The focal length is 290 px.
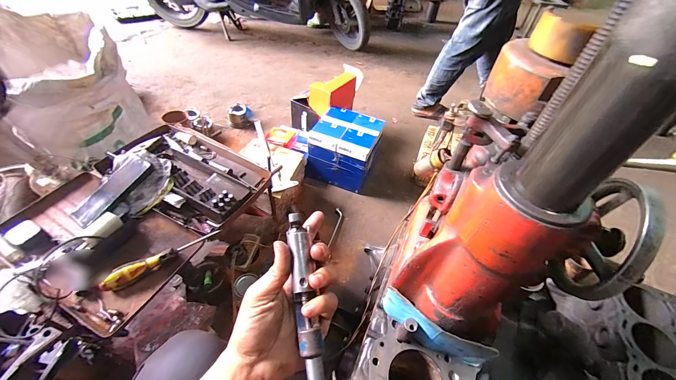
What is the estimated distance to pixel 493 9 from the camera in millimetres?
1154

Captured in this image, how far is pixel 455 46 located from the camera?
129.7 centimetres

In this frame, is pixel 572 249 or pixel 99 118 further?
pixel 99 118

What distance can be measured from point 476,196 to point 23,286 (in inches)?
29.41

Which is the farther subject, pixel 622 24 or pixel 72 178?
pixel 72 178

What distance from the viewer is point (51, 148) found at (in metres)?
0.690

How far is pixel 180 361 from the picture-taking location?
35.9 cm

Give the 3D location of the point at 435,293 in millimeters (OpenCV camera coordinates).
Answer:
(145, 155, 430)

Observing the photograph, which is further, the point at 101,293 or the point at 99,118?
the point at 99,118

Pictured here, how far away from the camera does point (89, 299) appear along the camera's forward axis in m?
0.485

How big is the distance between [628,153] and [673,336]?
0.691m

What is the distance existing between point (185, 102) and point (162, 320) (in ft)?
4.004

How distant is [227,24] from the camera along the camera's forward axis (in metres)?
2.040

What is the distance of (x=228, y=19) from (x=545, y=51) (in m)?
2.231

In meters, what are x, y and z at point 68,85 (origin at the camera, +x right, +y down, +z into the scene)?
(-0.668, -0.259, 0.711)

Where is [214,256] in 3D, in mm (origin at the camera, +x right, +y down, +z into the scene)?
(-364, 197, 844)

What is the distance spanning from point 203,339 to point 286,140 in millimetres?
822

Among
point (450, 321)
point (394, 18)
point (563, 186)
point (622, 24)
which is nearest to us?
point (622, 24)

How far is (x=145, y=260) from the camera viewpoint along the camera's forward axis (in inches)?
19.63

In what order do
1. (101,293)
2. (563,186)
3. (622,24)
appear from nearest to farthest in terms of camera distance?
(622,24) → (563,186) → (101,293)

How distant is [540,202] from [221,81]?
173.9 cm

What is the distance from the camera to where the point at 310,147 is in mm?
1087

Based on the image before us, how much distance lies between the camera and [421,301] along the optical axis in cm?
46.1
